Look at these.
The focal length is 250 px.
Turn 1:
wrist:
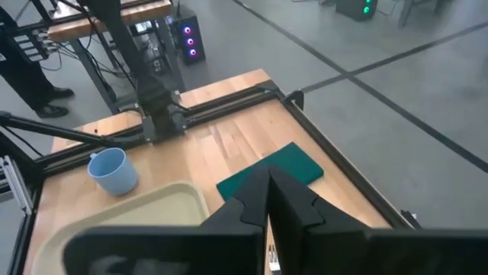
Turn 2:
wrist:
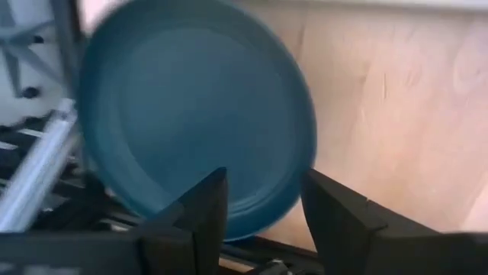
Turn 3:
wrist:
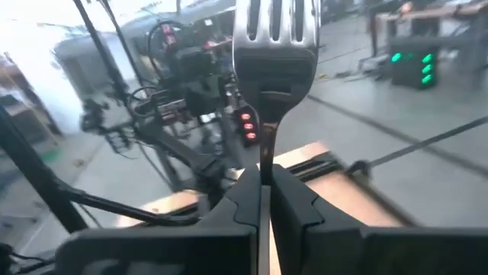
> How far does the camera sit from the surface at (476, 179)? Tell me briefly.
Close to 1.63m.
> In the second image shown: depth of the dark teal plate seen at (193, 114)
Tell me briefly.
Estimated at 0.20m.
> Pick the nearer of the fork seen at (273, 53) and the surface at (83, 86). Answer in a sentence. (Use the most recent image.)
It's the fork seen at (273, 53).
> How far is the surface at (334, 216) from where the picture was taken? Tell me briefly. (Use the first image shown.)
Depth: 0.06m.
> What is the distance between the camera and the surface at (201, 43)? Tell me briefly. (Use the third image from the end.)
Close to 2.67m.
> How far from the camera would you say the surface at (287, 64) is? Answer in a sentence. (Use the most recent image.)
The camera is 0.09m from the surface at (287, 64).
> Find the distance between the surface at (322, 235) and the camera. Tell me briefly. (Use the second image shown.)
0.09m or so.
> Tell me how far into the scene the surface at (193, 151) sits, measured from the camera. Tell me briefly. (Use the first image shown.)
Roughly 0.69m from the viewpoint.
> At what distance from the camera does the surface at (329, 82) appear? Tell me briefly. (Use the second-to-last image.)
Roughly 0.17m from the viewpoint.
